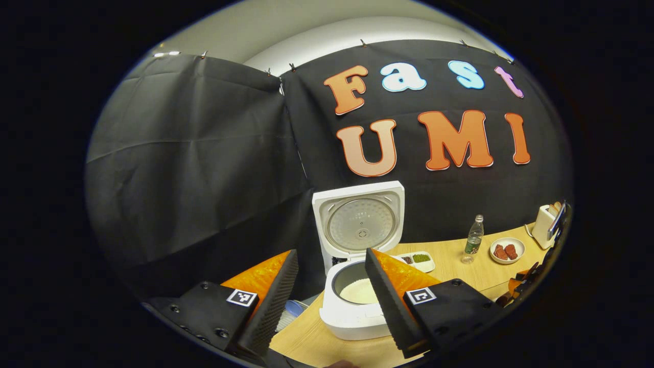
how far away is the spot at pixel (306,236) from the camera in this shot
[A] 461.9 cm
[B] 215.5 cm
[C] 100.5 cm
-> [C]
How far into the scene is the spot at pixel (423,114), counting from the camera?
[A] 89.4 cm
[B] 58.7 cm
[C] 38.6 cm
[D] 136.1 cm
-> [B]
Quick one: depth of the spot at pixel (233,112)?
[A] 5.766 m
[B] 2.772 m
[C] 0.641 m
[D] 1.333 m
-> [C]
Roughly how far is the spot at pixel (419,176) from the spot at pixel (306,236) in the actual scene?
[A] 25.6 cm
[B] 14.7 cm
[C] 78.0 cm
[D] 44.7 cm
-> [C]
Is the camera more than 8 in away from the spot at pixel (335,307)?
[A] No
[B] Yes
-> [B]
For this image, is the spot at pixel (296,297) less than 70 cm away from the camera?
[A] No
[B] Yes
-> [A]
